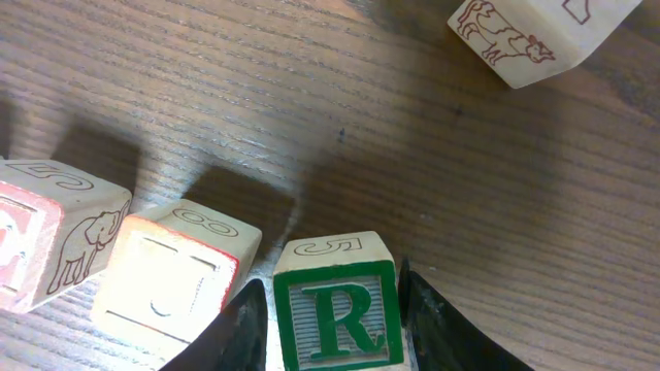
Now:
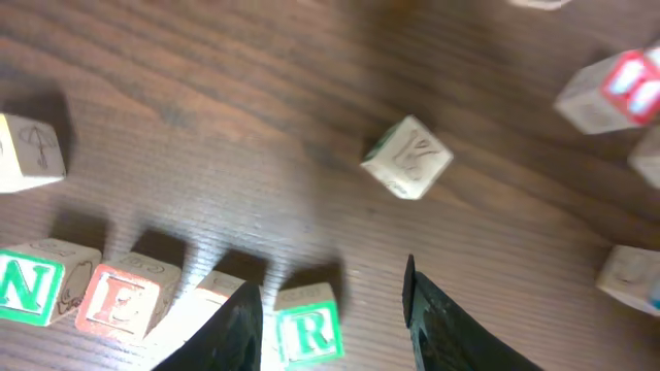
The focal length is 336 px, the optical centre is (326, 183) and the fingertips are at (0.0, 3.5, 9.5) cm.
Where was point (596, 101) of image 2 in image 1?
out of view
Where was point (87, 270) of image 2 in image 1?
out of view
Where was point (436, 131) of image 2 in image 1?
out of view
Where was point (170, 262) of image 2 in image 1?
[109, 178]
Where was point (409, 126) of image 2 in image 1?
out of view
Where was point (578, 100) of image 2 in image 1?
out of view
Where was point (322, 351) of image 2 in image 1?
[363, 356]
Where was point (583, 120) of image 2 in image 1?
out of view
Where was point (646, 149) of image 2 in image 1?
out of view
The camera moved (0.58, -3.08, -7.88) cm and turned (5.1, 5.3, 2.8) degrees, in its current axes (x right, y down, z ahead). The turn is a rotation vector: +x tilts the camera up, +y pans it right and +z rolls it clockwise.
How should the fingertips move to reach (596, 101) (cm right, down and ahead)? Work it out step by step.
In image 1: out of view, so can't triangulate
Estimated depth ≈ 17.9 cm
Right of the camera ≈ 14.6 cm
Down from the camera ≈ -4.4 cm
From the fingertips = (right, down, depth) - fingertips = (14.6, -4.4, 17.9) - (0.0, 3.5, 9.5) = (14.6, -7.9, 8.4) cm
Between the fingers? no
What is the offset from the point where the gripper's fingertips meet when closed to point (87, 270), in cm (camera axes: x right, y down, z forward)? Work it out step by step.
In image 1: out of view, so can't triangulate
Estimated depth ≈ 16.7 cm
Right of the camera ≈ -12.1 cm
Down from the camera ≈ 4.4 cm
From the fingertips = (right, down, depth) - fingertips = (-12.1, 4.4, 16.7) - (0.0, 3.5, 9.5) = (-12.1, 0.9, 7.2) cm
Between the fingers? no
